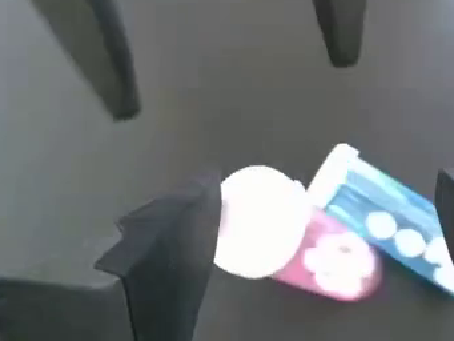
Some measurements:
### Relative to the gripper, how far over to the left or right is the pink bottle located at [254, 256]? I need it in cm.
1.8 centimeters to the left.

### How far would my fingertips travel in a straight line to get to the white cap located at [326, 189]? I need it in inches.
1.7 inches.

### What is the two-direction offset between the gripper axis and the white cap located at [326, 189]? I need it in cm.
0.4 centimeters to the right; 2.0 centimeters down.

